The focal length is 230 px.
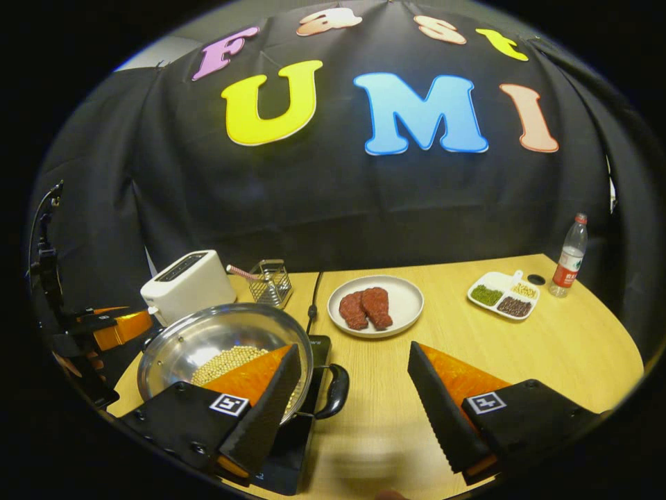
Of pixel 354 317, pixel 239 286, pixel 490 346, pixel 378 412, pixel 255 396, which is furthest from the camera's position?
pixel 239 286

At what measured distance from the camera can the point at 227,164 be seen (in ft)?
1.743

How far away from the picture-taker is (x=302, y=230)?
2.062 feet

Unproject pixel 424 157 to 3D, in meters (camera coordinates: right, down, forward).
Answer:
(0.217, -0.256, 0.467)

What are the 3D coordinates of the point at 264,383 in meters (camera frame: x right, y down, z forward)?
(-0.036, 0.074, 0.088)

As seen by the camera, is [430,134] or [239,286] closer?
[430,134]

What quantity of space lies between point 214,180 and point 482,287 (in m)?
0.783

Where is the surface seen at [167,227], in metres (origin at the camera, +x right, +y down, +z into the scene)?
(-0.557, -0.088, 0.592)

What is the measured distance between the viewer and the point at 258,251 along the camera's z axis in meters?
0.694

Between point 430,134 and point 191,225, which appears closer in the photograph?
point 430,134

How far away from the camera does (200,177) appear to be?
21.50 inches

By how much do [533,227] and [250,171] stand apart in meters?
0.895

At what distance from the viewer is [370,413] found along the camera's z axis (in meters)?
0.231

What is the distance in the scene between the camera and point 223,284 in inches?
19.05

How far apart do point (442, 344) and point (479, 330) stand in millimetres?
85

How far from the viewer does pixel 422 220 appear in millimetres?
561

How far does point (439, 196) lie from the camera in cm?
51.9

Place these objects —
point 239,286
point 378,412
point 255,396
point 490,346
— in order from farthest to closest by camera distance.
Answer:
point 239,286, point 490,346, point 378,412, point 255,396

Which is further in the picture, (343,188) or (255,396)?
(343,188)

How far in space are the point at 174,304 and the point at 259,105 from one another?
52.8 cm

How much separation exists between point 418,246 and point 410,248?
0.025 meters

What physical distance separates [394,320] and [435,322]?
8.3cm

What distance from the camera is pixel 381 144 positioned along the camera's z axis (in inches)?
18.21
